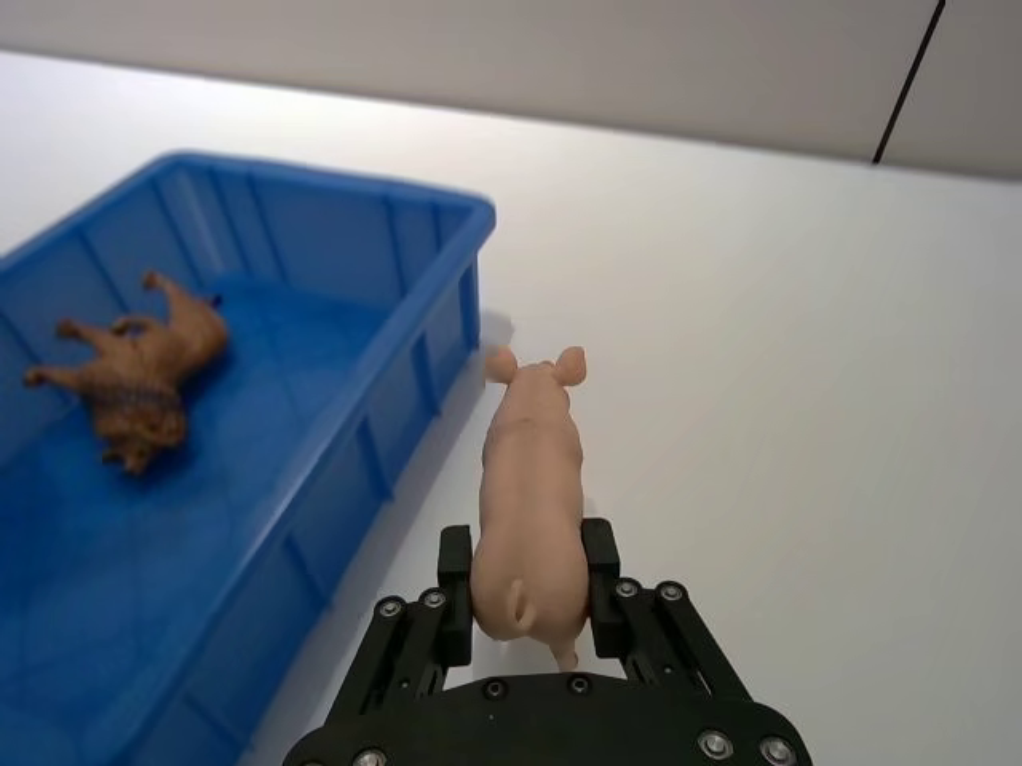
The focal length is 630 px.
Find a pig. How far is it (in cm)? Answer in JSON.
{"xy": [530, 567], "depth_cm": 15.1}
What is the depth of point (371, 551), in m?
0.231
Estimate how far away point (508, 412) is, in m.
0.179
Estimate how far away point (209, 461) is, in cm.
26.2
